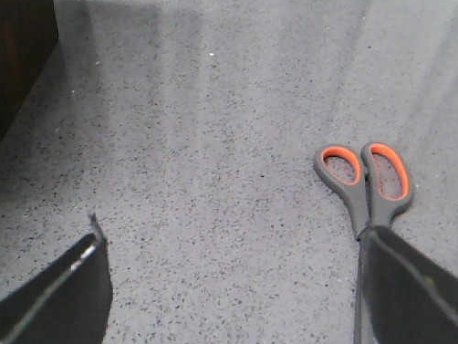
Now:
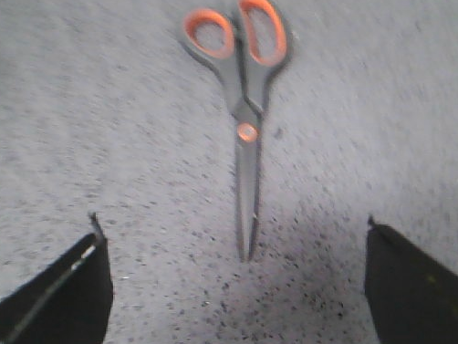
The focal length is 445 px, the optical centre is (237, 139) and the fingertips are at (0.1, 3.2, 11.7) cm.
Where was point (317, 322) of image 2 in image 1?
out of view
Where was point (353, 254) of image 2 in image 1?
out of view
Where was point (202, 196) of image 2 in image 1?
[323, 303]
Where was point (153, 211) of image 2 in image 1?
[277, 303]
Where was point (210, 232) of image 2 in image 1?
[328, 339]
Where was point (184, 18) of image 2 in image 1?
[321, 149]
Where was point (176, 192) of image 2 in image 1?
[299, 292]
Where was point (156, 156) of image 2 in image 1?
[285, 256]
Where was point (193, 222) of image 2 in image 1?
[313, 325]
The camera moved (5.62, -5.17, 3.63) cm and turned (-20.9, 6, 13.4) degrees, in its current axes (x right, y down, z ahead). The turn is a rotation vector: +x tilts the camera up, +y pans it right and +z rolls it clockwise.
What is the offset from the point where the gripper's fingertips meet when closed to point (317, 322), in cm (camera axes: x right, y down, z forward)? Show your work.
In image 1: out of view, so can't triangulate
Depth by eye ≈ 24.8 cm
Right of the camera = (x − centre x) × depth / focal length = (317 − 237) × 24.8 / 445 = 4.5 cm
Down from the camera = (y − centre y) × depth / focal length = (322 − 139) × 24.8 / 445 = 10.2 cm
Offset = (right, down, depth) − fingertips = (4.5, 10.2, 24.8) − (0.1, 3.2, 11.7) = (4.4, 7.0, 13.1) cm
Would the fingertips close on that exact spot? no
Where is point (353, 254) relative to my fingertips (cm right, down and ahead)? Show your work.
In image 1: out of view, so can't triangulate
Depth by eye ≈ 26.5 cm
Right of the camera = (x − centre x) × depth / focal length = (353 − 237) × 26.5 / 445 = 6.9 cm
Down from the camera = (y − centre y) × depth / focal length = (254 − 139) × 26.5 / 445 = 6.8 cm
Offset = (right, down, depth) − fingertips = (6.9, 6.8, 26.5) − (0.1, 3.2, 11.7) = (6.8, 3.6, 14.8) cm
Would the fingertips close on that exact spot? no
